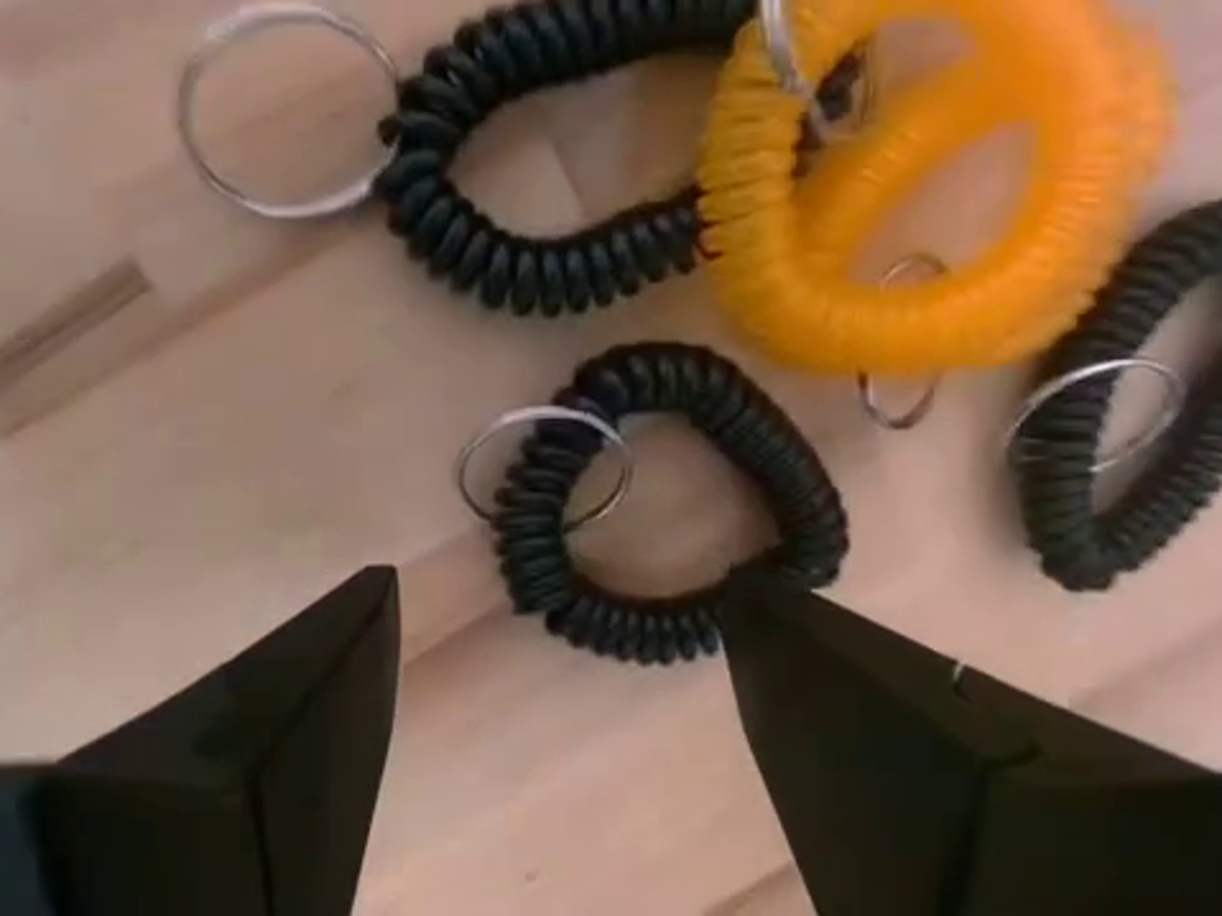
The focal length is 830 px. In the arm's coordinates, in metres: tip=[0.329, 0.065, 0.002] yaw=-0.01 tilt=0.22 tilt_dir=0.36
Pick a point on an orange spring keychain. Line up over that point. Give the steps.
Orange spring keychain: at (1060, 72)
Going straight down, the gripper lands at: (550, 581)
Error right in the image ~ 0.056 m
Error up in the image ~ 0.066 m
Image right, in the arm's axes = (cos(yaw), sin(yaw)) = (cos(-0.01), sin(-0.01)) = (1.000, -0.010)
Image up, in the arm's axes = (-sin(yaw), cos(yaw)) = (0.010, 1.000)
Move = error right * image right + error up * image up = 0.056 * (1.000, -0.010) + 0.066 * (0.010, 1.000) = (0.057, 0.065) m
New position = tip + move = (0.329, 0.065) + (0.057, 0.065) = (0.386, 0.130) m
Length of the move = sqrt(0.057**2 + 0.065**2) = 0.086 m
Already lined up (within 0.02 m)? 0.086 >= 0.02, so no
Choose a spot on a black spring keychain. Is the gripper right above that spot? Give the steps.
Black spring keychain: at (669, 378)
Going straight down, the gripper lands at: (550, 581)
Error right in the image ~ 0.016 m
Error up in the image ~ 0.028 m
Image right, in the arm's axes = (cos(yaw), sin(yaw)) = (cos(-0.01), sin(-0.01)) = (1.000, -0.010)
Image up, in the arm's axes = (-sin(yaw), cos(yaw)) = (0.010, 1.000)
Move = error right * image right + error up * image up = 0.016 * (1.000, -0.010) + 0.028 * (0.010, 1.000) = (0.016, 0.028) m
New position = tip + move = (0.329, 0.065) + (0.016, 0.028) = (0.345, 0.093) m
Length of the move = sqrt(0.016**2 + 0.028**2) = 0.032 m
Lined up (within 0.02 m)? 0.032 >= 0.02, so no
